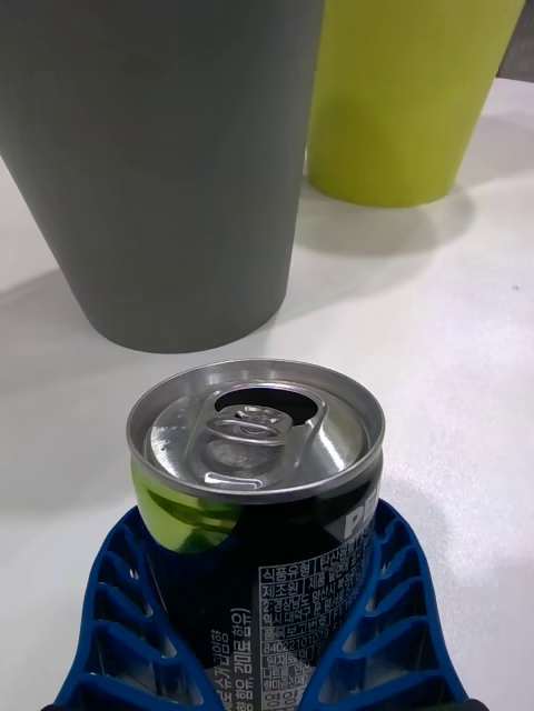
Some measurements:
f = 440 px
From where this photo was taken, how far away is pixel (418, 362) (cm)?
28
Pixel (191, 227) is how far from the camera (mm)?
225
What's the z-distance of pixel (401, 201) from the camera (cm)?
43
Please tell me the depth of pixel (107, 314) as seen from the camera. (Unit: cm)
28
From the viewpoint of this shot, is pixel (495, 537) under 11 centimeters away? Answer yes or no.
No
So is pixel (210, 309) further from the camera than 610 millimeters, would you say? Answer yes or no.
No
